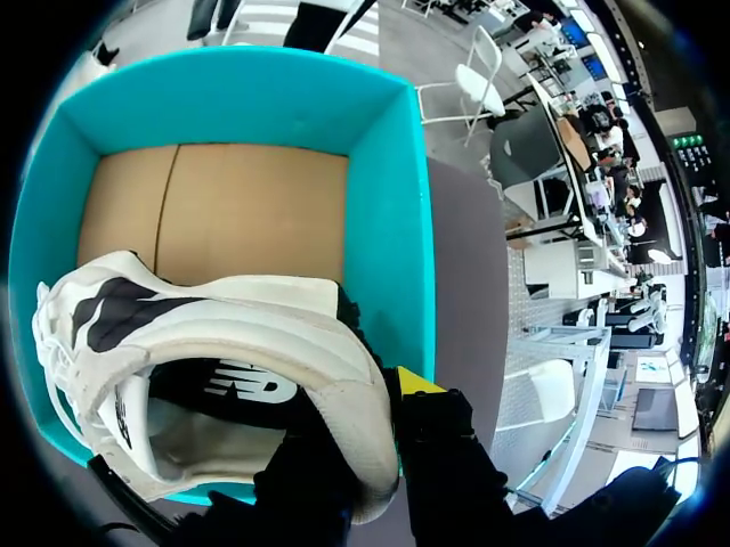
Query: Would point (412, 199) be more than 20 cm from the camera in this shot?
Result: nope
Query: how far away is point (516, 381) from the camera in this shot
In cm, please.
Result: That's 173.2 cm.
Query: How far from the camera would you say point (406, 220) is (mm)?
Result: The depth is 154 mm.
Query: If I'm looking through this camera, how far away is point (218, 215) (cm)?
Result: Point (218, 215) sits about 19.4 cm away.
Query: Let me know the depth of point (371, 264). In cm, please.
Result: The camera is 20.0 cm from point (371, 264).
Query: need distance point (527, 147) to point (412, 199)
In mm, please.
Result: It's about 1023 mm.
